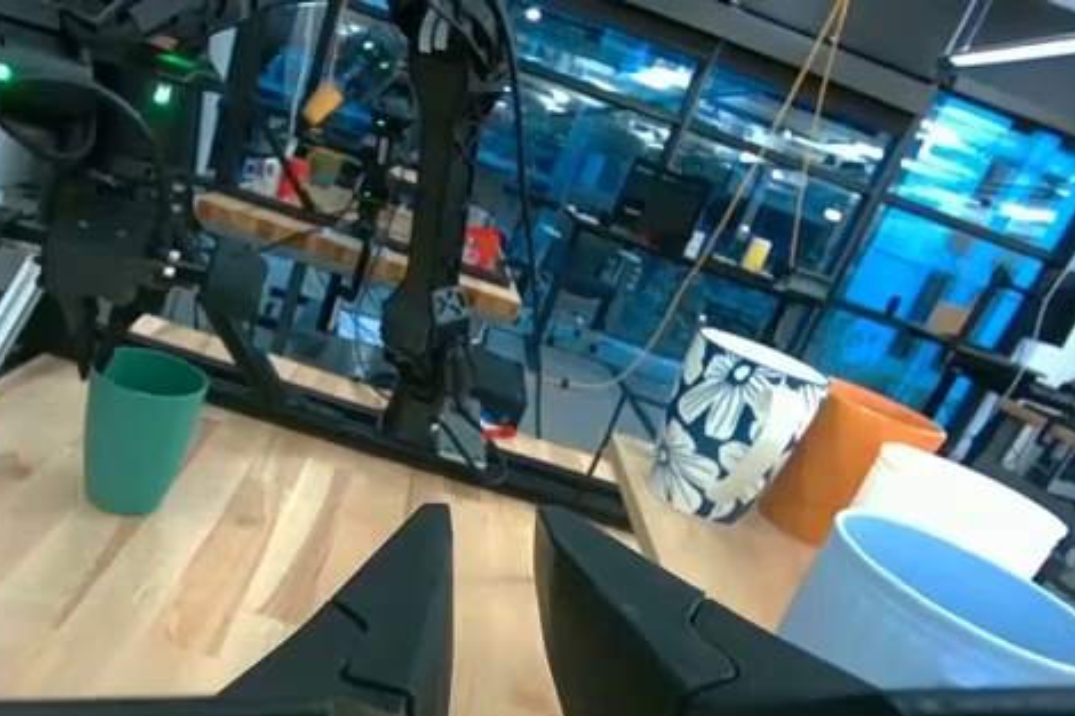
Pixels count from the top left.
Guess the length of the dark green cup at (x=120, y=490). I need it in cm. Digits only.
11.6

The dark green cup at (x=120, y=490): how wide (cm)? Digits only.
6.5

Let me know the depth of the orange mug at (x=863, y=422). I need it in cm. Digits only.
45.2

